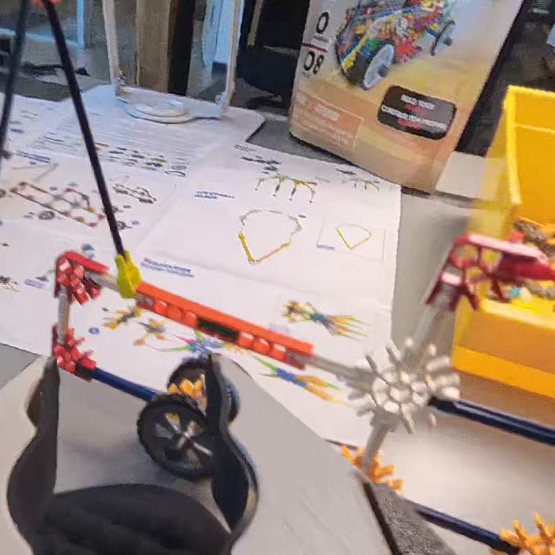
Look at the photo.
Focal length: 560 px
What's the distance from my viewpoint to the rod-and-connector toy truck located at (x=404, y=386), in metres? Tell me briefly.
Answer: Approximately 0.220 meters.
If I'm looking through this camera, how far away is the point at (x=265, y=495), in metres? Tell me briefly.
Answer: Roughly 0.087 meters.
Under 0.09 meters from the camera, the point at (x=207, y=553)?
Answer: No
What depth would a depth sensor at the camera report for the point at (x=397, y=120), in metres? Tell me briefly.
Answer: About 0.641 meters from the camera.
